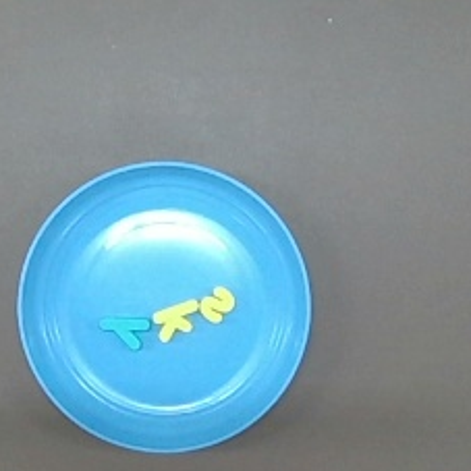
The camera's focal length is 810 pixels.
The true width of the blue plate at (162, 297) is 20 centimeters.
The blue plate at (162, 297) has a depth from the camera of 56 centimeters.
